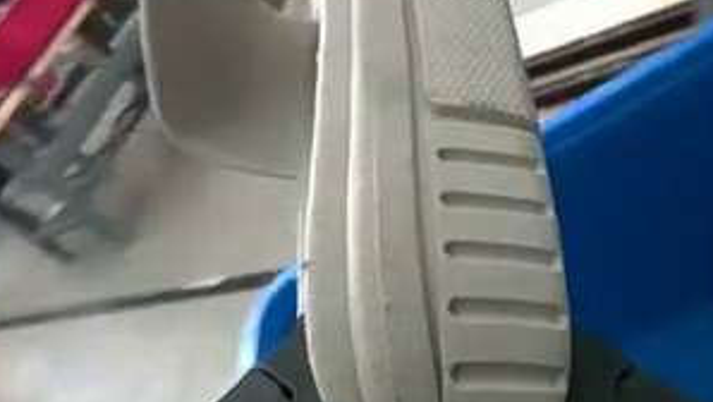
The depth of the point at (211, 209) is 3.35 metres.
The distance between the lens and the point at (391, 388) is 0.07 metres.
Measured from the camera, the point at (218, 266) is 2.99 metres away.
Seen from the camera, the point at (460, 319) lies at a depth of 0.07 metres.
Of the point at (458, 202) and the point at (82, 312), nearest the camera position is the point at (458, 202).
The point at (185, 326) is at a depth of 2.87 metres.
